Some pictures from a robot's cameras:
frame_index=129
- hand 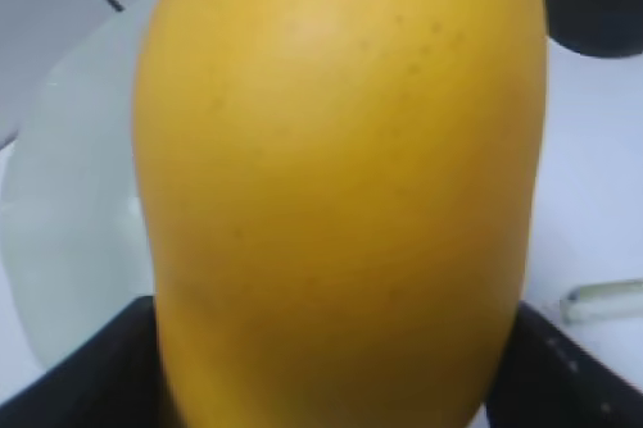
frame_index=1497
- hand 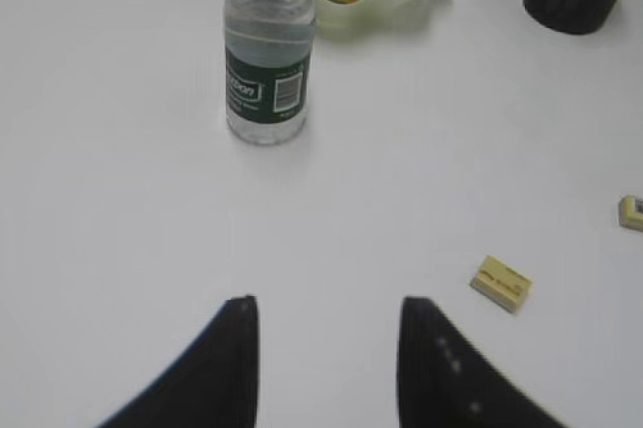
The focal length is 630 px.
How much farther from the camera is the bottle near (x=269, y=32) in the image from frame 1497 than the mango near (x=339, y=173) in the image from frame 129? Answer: 0.314m
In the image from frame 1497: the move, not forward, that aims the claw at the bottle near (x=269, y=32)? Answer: 0.032m to the left, then 0.018m up
